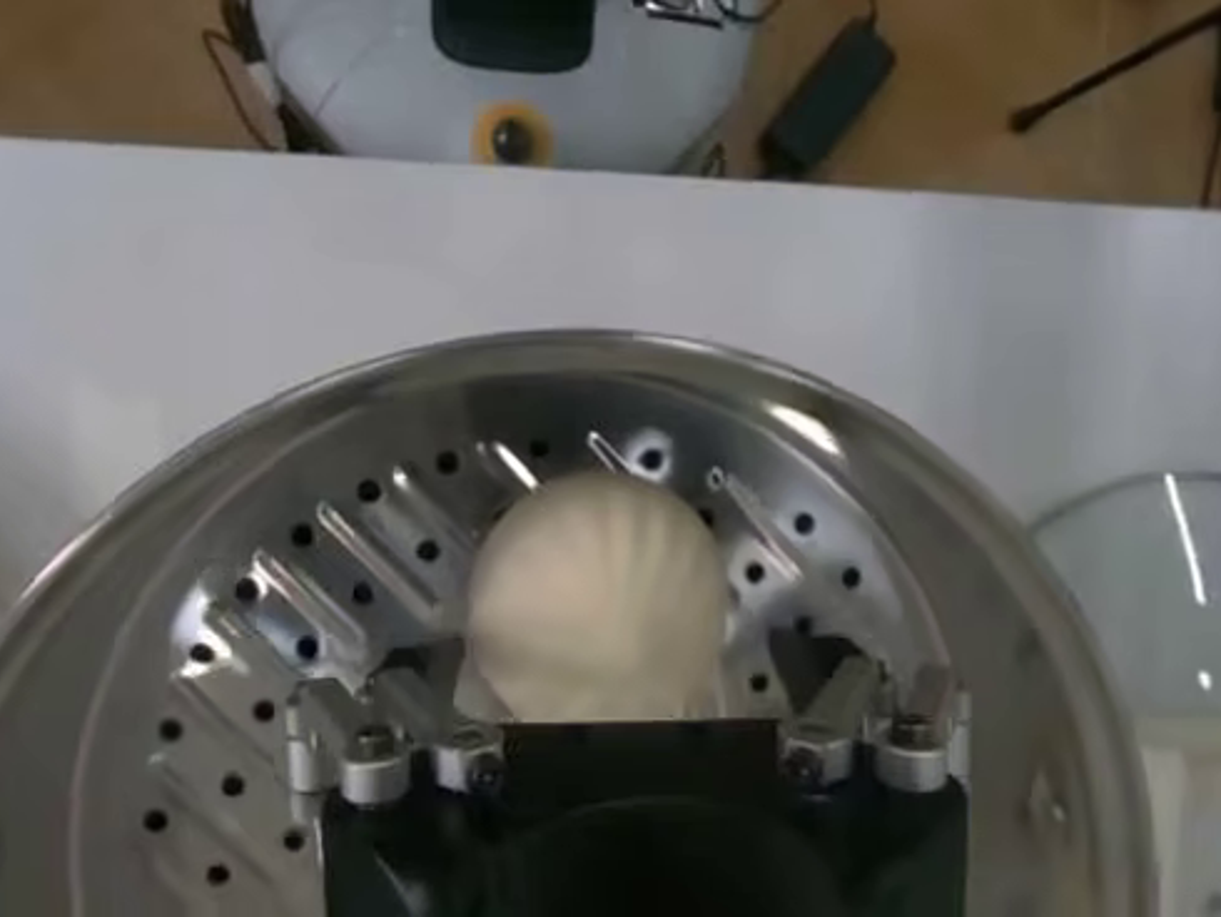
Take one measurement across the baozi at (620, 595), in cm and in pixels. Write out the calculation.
Real size: about 7.1 cm
Edges: (469, 595), (728, 595)
Apparent size = 728 - 469 = 259 px
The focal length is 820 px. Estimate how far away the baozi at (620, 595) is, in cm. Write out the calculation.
Depth = focal length * real size / apparent size = 820 * 7.1 / 259 = 22.5 cm
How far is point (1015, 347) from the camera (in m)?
0.433
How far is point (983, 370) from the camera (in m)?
0.431
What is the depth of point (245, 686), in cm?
24.5
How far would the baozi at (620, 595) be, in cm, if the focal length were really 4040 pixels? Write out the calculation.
Depth = focal length * real size / apparent size = 4040 * 7.1 / 259 = 110.7 cm
